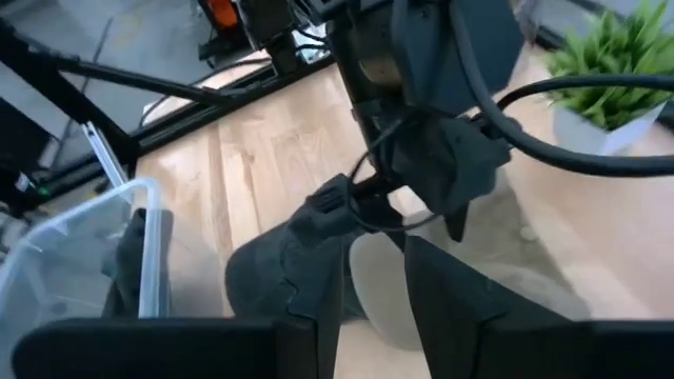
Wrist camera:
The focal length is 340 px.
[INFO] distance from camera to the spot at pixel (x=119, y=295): 0.355 m
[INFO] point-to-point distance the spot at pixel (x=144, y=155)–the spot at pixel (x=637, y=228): 0.781 m
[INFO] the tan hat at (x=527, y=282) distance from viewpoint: 0.336 m
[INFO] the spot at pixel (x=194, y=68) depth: 2.639 m
